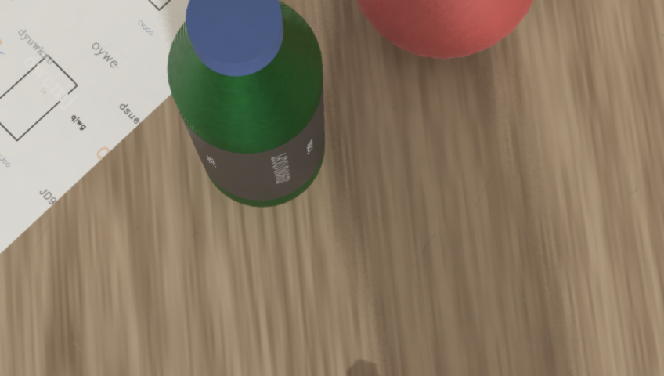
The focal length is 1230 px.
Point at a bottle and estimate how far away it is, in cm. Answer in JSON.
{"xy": [250, 97], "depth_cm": 40.8}
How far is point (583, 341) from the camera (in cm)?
52.5
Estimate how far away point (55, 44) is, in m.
0.554
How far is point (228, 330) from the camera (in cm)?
52.6
